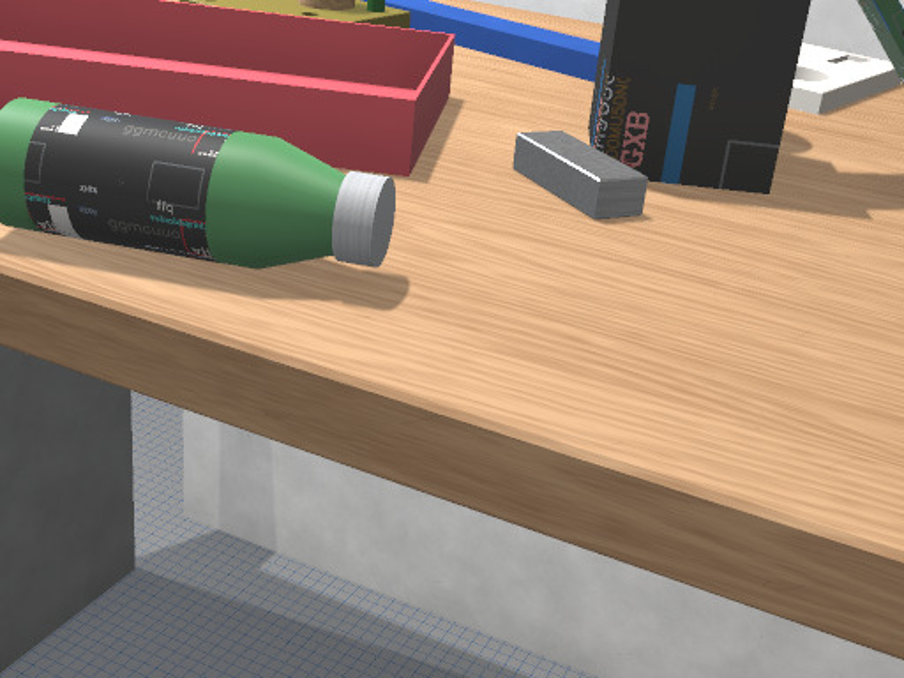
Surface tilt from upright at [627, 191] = 0°
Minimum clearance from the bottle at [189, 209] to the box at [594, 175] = 4.1 in
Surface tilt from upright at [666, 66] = 0°
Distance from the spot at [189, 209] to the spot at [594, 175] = 6.8 in
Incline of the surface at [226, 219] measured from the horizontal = 88°
